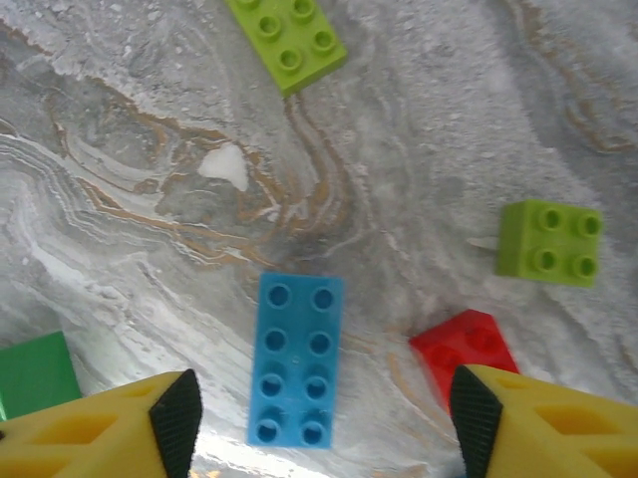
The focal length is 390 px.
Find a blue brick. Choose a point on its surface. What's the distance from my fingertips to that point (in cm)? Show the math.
Where the fingertips would meet: at (324, 386), depth ~ 9.3 cm
Blue brick: at (296, 358), depth ~ 14.3 cm
Ahead = object depth - fingertip depth = 14.3 - 9.3 = 5.0 cm
Right of the fingertips ~ -1.0 cm
Down from the fingertips ~ 0.9 cm
Total distance = sqrt(ahead**2 + right**2 + down**2) = sqrt(5.0**2 + (-1.0)**2 + 0.9**2) = 5.2 cm
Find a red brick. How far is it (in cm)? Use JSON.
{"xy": [464, 347], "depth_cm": 14.8}
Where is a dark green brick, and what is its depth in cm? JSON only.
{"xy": [34, 373], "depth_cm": 13.3}
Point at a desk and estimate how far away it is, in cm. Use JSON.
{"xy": [120, 150], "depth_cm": 16.1}
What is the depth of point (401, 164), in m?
0.169
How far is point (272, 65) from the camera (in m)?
0.159
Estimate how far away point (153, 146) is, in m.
0.162
